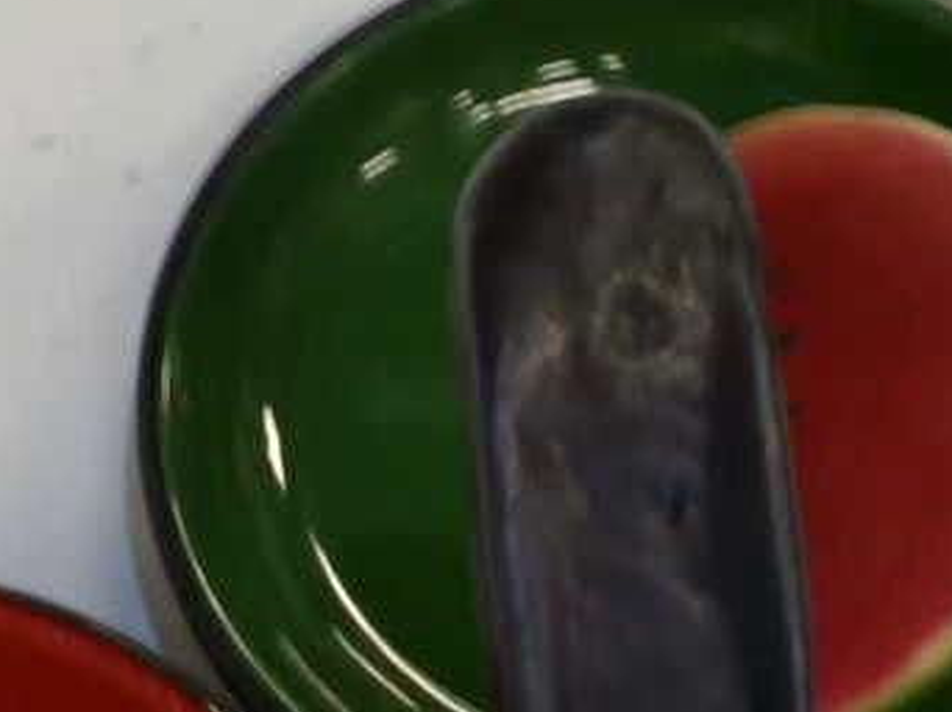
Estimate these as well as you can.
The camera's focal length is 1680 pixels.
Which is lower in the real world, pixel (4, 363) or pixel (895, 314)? pixel (4, 363)
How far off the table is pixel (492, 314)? 0.183 m
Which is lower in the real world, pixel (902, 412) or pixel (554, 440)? pixel (902, 412)
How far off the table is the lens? 0.336 m
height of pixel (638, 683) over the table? 0.180 m
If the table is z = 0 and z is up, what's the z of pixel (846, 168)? 0.036 m
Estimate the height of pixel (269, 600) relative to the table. 0.019 m
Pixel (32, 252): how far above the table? 0.000 m
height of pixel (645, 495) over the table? 0.183 m
